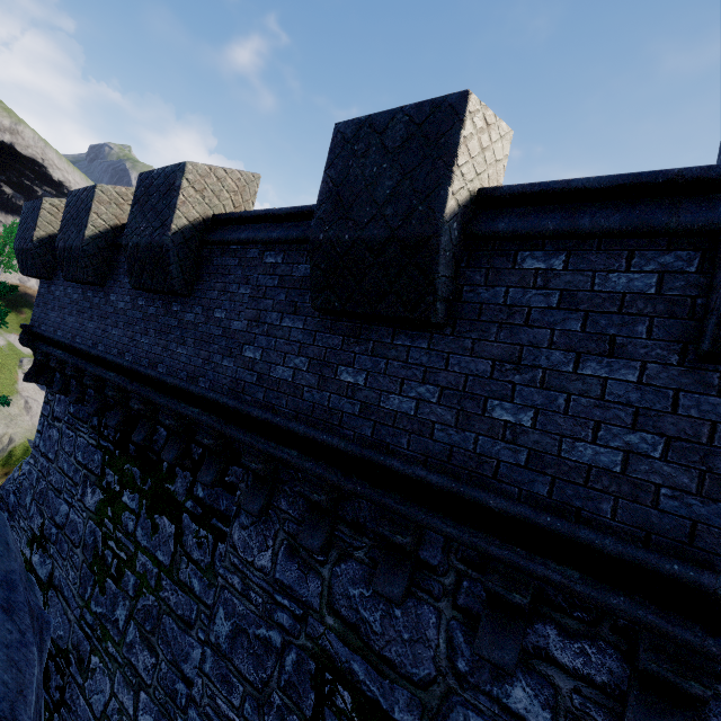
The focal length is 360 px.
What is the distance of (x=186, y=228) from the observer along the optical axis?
5098 mm

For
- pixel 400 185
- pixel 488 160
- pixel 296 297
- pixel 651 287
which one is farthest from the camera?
pixel 296 297

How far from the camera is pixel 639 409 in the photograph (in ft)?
7.69

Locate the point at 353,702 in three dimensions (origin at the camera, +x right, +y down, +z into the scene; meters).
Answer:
(-0.07, 3.46, 3.64)

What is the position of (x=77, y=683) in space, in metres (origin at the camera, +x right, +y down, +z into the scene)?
(-5.11, 5.82, 6.50)

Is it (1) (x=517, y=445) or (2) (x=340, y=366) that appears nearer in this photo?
(1) (x=517, y=445)

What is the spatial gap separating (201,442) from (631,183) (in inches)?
209

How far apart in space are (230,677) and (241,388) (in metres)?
3.68

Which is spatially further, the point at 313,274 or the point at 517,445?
the point at 313,274

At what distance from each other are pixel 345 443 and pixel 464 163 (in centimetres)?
262

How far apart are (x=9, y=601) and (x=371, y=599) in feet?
9.46

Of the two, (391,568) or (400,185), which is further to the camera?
(391,568)

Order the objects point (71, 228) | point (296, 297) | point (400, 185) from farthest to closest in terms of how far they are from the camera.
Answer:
point (71, 228) → point (296, 297) → point (400, 185)

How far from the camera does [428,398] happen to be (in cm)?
313

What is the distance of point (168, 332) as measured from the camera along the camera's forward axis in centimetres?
554

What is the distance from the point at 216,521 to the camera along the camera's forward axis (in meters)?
5.10

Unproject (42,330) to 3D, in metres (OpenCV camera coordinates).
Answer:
(-7.43, -0.70, 8.42)

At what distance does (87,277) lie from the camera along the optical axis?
6.76 metres

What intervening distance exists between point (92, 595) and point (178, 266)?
6298 mm

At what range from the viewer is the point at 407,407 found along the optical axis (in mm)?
3227

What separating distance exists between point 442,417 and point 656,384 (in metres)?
1.45

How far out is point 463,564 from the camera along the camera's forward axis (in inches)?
128

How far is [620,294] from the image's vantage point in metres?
2.49
